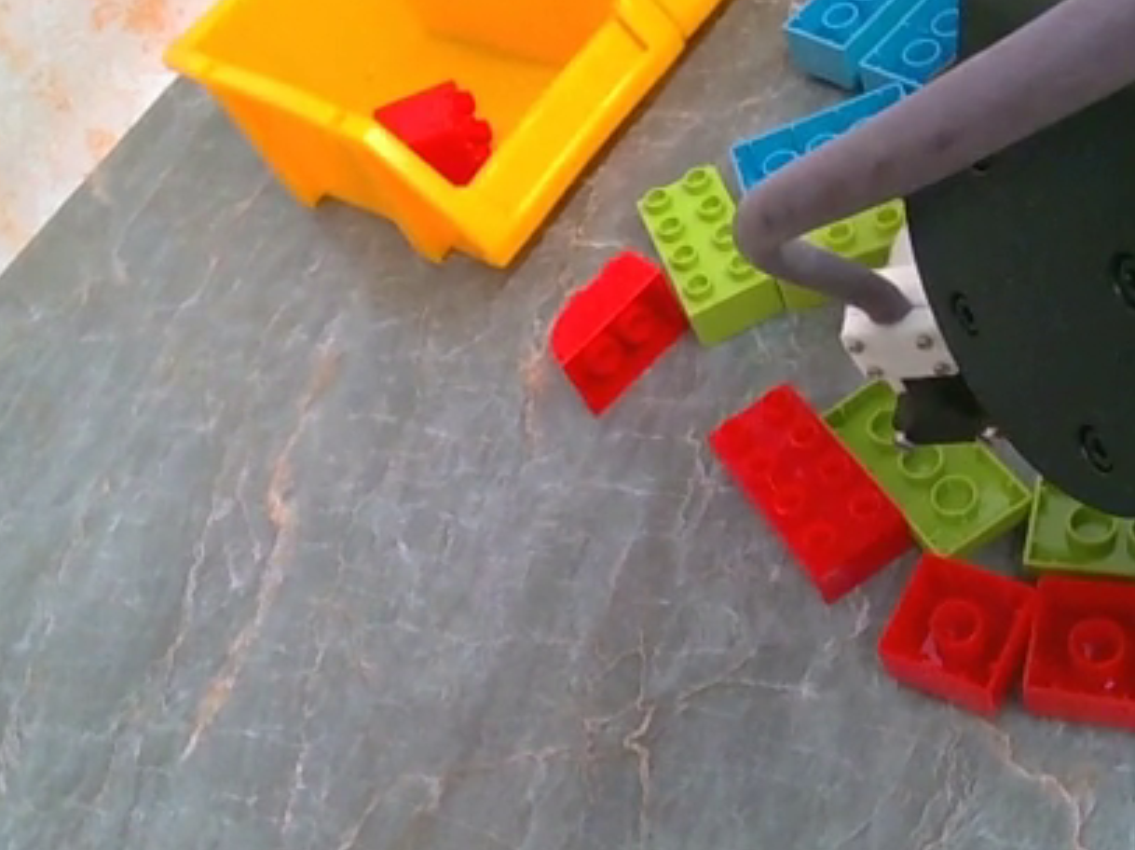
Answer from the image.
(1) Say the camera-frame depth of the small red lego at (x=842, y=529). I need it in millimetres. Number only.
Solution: 317
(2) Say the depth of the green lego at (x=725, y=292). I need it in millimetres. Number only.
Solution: 372
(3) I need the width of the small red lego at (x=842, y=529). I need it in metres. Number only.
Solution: 0.031
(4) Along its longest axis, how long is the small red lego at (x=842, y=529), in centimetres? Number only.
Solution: 6.6
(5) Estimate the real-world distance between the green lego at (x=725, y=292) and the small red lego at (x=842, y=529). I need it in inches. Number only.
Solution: 4.0
